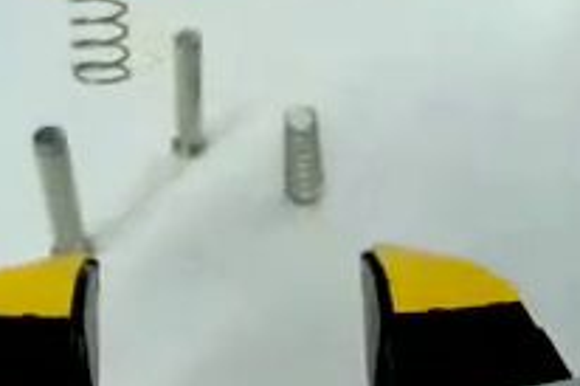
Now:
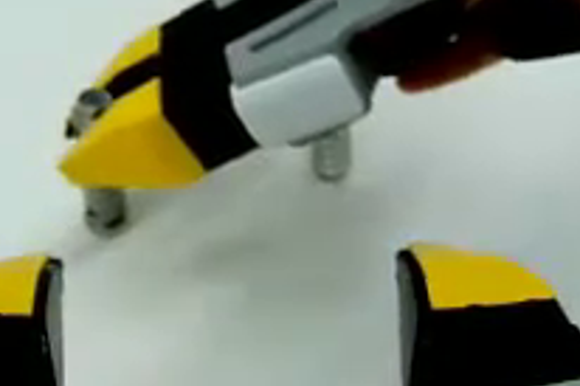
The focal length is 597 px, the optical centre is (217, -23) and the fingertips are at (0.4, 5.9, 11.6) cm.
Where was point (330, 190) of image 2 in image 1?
[305, 212]
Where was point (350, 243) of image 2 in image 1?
[324, 264]
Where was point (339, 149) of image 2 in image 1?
[314, 169]
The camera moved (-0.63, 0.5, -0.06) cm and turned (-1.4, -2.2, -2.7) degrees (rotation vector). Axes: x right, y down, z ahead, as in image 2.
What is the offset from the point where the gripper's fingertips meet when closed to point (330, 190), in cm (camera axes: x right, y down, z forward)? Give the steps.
In image 1: (305, 212)
Lens distortion: too large to triangulate
Depth by eye ≈ 23.0 cm
Right of the camera ≈ 4.6 cm
Down from the camera ≈ 8.7 cm
From the fingertips = (right, down, depth) - fingertips = (4.6, 8.7, 23.0) - (0.4, 5.9, 11.6) = (4.2, 2.8, 11.4) cm
Is that point where the fingertips would close? no
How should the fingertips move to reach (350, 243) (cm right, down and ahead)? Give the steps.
In image 1: (324, 264)
Lens distortion: too large to triangulate
Depth by eye ≈ 20.4 cm
Right of the camera ≈ 5.0 cm
Down from the camera ≈ 10.0 cm
From the fingertips = (right, down, depth) - fingertips = (5.0, 10.0, 20.4) - (0.4, 5.9, 11.6) = (4.6, 4.1, 8.8) cm
Is that point where the fingertips would close? no
